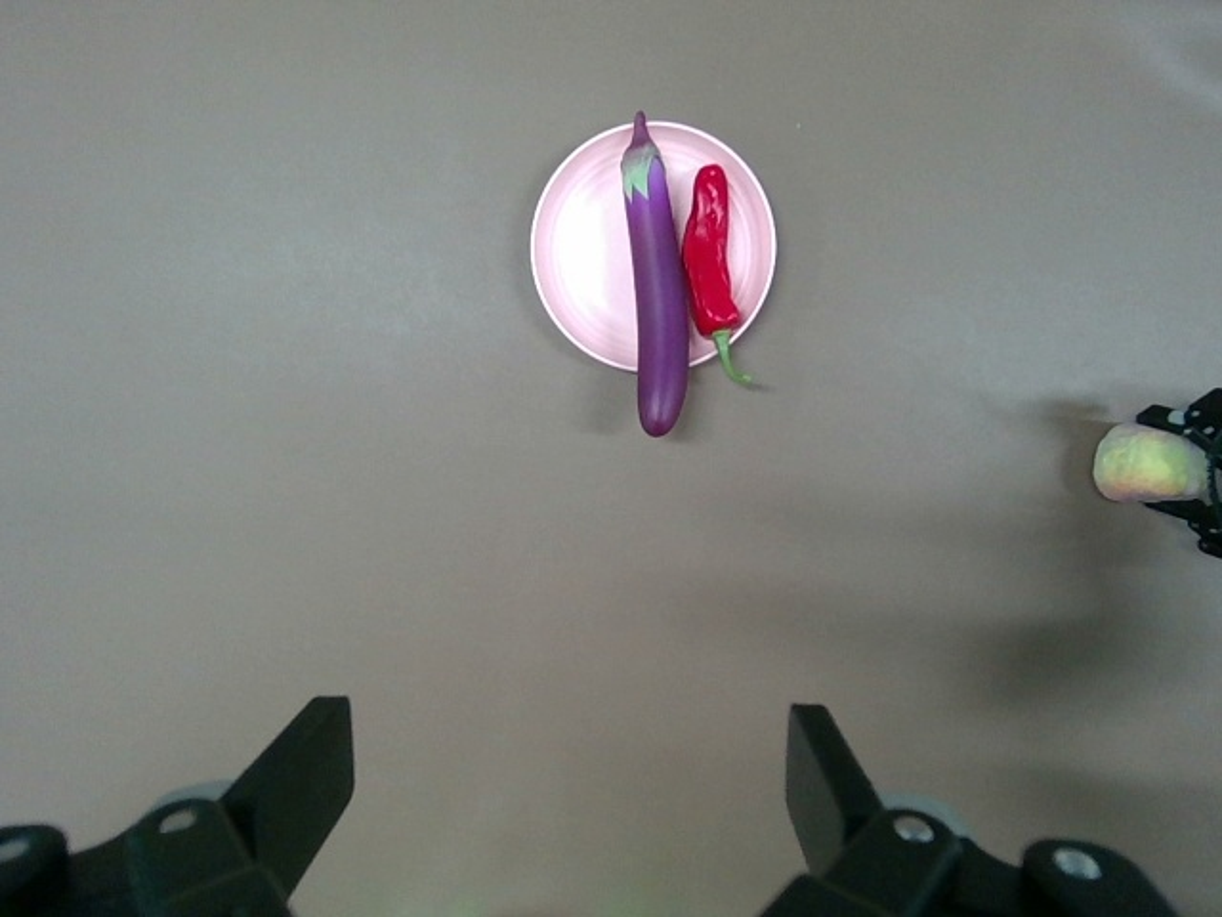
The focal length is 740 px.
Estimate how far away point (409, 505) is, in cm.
64.9
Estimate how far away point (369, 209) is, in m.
0.622
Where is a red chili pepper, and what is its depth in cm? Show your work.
Position in the image: (715, 314)
Edge pixels: (698, 172), (723, 365)
Apparent size = sqrt((723 - 698)^2 + (365 - 172)^2) = 195 px
Real size ≈ 15.3 cm
Distance = focal length * real size / apparent size = 740 * 15.3 / 195 = 58.1 cm
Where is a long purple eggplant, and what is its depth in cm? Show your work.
Position in the image: (659, 277)
Edge pixels: (646, 122), (668, 431)
Apparent size = sqrt((668 - 646)^2 + (431 - 122)^2) = 310 px
Real size ≈ 24.6 cm
Distance = focal length * real size / apparent size = 740 * 24.6 / 310 = 58.7 cm
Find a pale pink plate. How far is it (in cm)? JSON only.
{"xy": [579, 234], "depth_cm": 61.5}
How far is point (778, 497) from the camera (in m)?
0.645
